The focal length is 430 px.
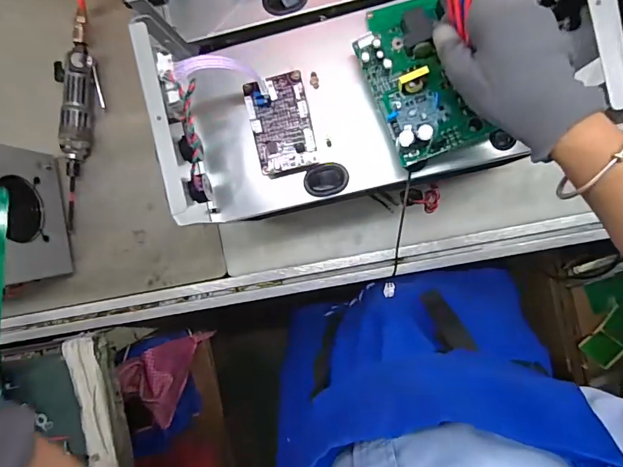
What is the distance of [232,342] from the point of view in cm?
105.8

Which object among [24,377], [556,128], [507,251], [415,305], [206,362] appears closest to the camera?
[556,128]

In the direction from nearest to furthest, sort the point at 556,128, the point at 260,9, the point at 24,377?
the point at 556,128 < the point at 260,9 < the point at 24,377

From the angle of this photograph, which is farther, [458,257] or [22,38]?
[22,38]

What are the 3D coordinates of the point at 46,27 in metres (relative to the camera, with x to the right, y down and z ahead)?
(-0.436, -0.338, 0.701)

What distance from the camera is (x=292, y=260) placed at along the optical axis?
637mm

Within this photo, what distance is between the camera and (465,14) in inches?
12.75

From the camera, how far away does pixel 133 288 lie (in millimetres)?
652

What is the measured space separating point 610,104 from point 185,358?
0.821 metres

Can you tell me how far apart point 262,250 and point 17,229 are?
12.79 inches

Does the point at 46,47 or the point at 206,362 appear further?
the point at 206,362

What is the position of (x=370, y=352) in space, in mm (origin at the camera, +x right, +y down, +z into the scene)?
(65, 131, 467)

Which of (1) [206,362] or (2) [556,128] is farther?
(1) [206,362]

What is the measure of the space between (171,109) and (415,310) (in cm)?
34.5

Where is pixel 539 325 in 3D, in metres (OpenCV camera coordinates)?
(0.573, 0.231, 1.070)

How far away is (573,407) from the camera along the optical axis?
0.257m

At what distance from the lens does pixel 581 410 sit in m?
0.255

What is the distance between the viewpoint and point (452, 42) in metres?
0.332

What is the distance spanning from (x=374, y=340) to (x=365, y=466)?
20.9cm

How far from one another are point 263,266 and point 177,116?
312mm

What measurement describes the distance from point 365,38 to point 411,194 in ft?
0.701

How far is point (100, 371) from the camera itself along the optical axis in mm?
645

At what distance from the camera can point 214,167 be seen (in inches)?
19.36
